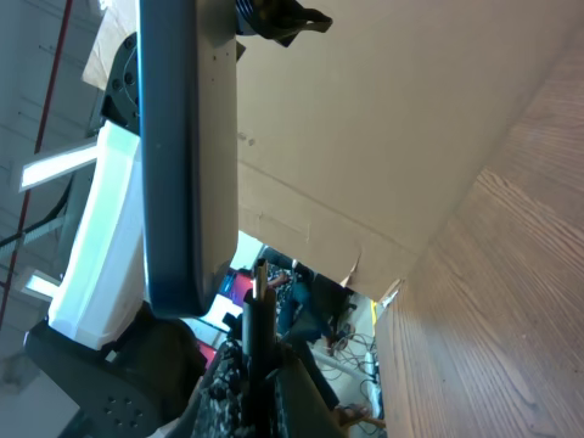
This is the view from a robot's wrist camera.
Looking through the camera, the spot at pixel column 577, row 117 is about 60 cm away.
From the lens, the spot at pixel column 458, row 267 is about 71 cm away.
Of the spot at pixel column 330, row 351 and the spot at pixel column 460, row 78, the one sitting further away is the spot at pixel column 330, row 351.
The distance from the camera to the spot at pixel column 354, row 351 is 314 cm.
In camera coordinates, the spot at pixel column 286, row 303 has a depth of 354 cm.
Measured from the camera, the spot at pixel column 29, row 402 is 379 cm away.
